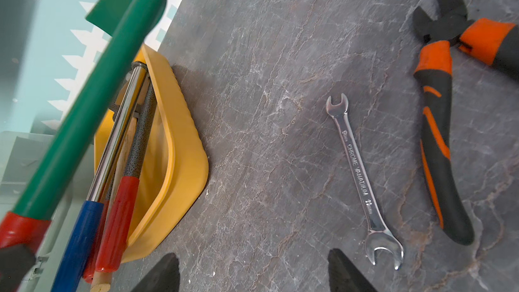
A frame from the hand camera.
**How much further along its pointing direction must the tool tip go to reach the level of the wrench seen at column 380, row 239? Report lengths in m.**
Around 0.050 meters to go.

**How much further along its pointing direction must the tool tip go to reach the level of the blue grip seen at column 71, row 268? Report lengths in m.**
Around 0.110 meters to go.

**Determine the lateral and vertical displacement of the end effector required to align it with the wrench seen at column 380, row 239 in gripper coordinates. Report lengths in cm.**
To line the gripper up with the wrench seen at column 380, row 239 in its own frame, it should move 9.5 centimeters to the right and 3.8 centimeters down.

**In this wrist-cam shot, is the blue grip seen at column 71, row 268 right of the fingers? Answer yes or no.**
No

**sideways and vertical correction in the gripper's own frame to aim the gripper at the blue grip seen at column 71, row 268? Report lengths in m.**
You'd move 0.228 meters to the left and 0.156 meters down.

